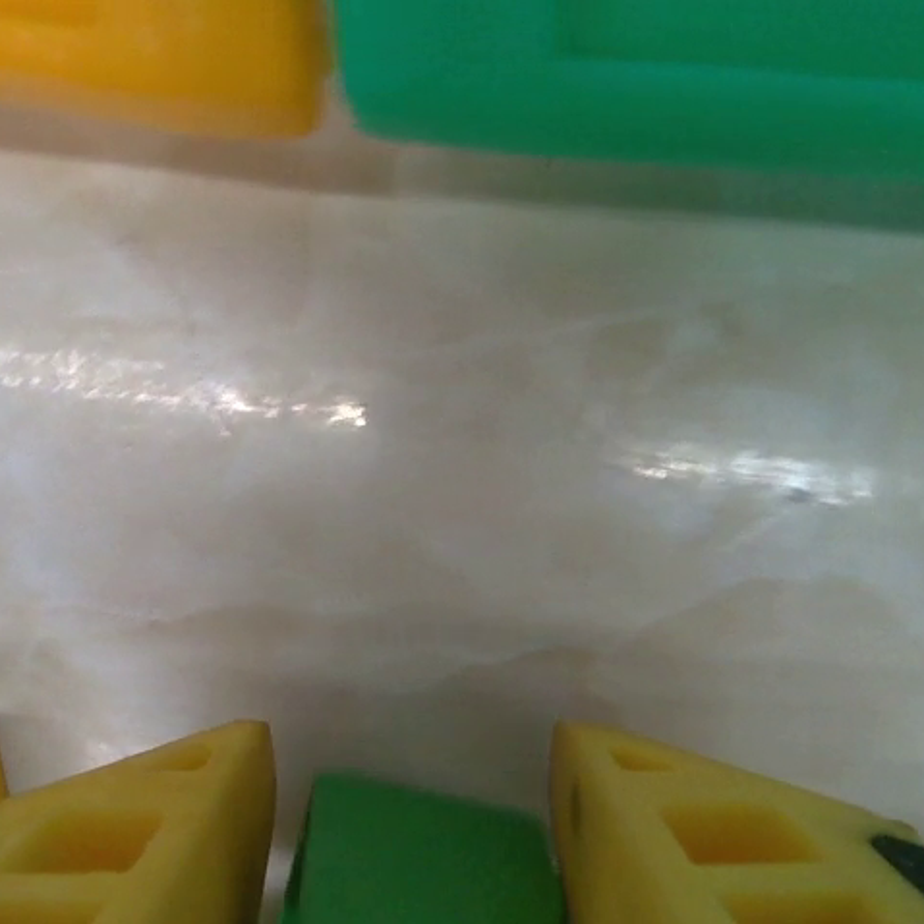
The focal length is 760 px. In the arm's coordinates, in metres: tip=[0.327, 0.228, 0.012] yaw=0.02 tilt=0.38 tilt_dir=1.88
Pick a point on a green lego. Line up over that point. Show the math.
Green lego: at (408, 866)
Spot straight below the gripper: (413, 759)
Error right in the picture ≈ 0.001 m
Error up in the picture ≈ -0.003 m
Picture right, in the arm's axes = (cos(yaw), sin(yaw)) = (cos(0.02), sin(0.02)) = (1.000, 0.020)
Picture up, in the arm's axes = (-sin(yaw), cos(yaw)) = (-0.020, 1.000)
Move = error right · picture right + error up · picture up = 0.001 · (1.000, 0.020) + (-0.003) · (-0.020, 1.000) = (0.001, -0.003) m
Goal = tip + move = (0.327, 0.228) + (0.001, -0.003) = (0.328, 0.225) m
Length of the move = √(0.001² + (-0.003)²) = 0.003 m
Lined up already (within 0.02 m)? 0.003 < 0.02, so yes
